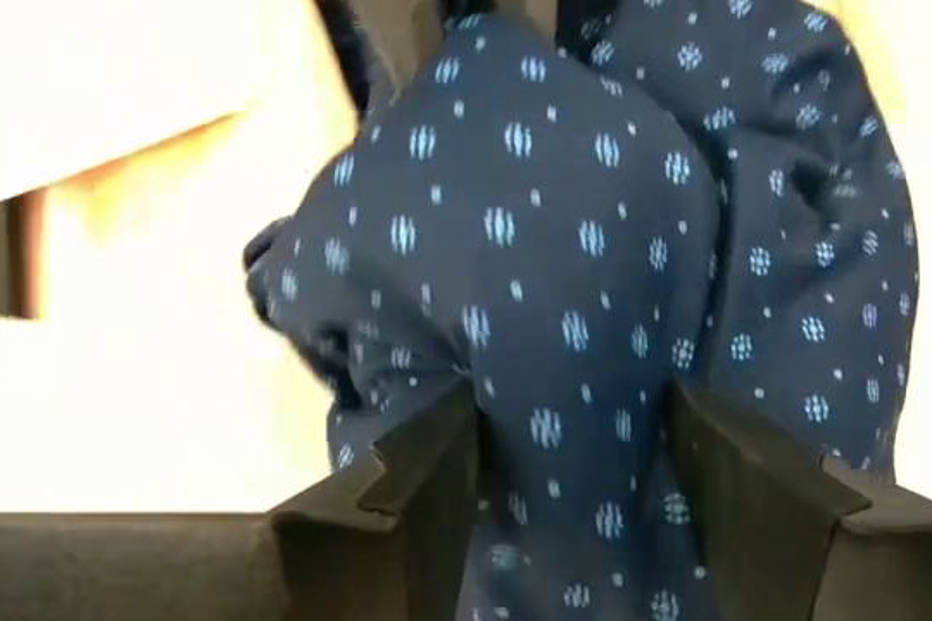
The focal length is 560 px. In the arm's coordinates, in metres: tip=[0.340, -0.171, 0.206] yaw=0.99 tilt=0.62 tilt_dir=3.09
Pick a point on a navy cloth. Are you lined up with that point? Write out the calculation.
Navy cloth: pixel (570, 466)
Going straight down, the gripper lands at: (576, 413)
Error right in the image ≈ 0.002 m
Error up in the image ≈ -0.010 m
Image right, in the arm's axes = (cos(yaw), sin(yaw)) = (cos(0.99), sin(0.99)) = (0.549, 0.836)
Image up, in the arm's axes = (-sin(yaw), cos(yaw)) = (-0.836, 0.549)
Move = error right × image right + error up × image up = 0.002 × (0.549, 0.836) + (-0.010) × (-0.836, 0.549) = (0.009, -0.004) m
Target = tip + move = (0.340, -0.171) + (0.009, -0.004) = (0.349, -0.175) m
Distance to move = √(0.009² + (-0.004)²) = 0.010 m
Lined up (within 0.02 m)? 0.010 < 0.02, so yes
